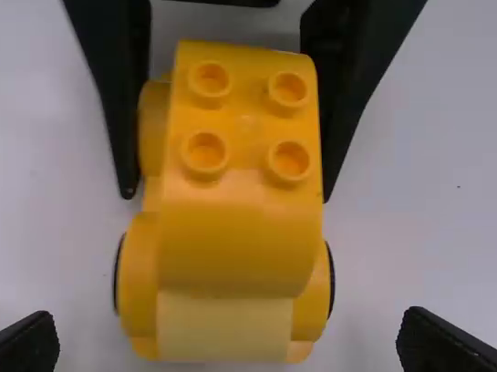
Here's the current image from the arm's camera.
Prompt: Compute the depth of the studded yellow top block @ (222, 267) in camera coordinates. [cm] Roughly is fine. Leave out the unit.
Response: 7

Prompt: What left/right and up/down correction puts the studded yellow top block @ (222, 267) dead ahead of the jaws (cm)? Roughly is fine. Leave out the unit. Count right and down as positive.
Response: (0, -3)

